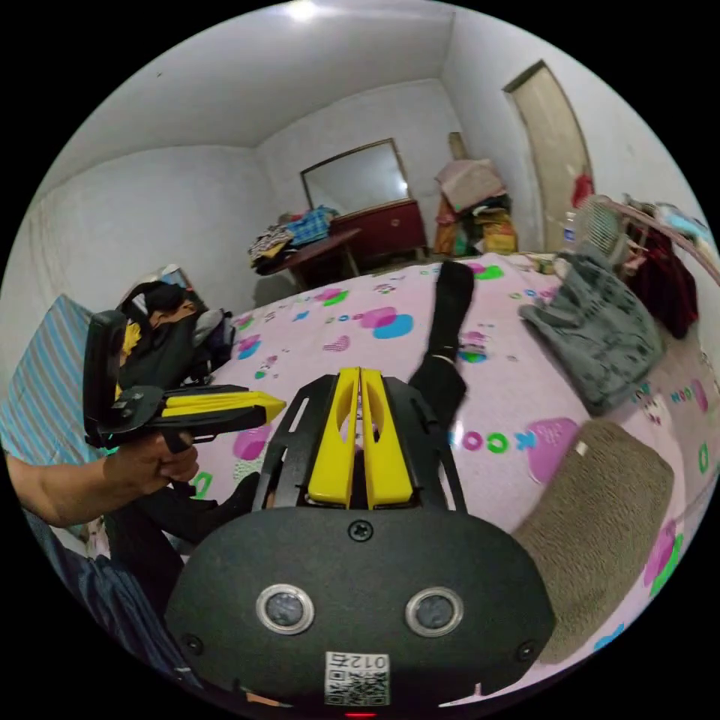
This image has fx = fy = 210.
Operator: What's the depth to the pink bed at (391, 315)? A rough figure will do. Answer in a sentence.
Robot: In camera coordinates, the pink bed at (391, 315) has a depth of 71cm.
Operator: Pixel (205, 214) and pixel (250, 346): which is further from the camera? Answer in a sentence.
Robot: Between pixel (205, 214) and pixel (250, 346), the object deeper in the scene is pixel (205, 214).
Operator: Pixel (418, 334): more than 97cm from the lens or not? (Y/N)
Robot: N.
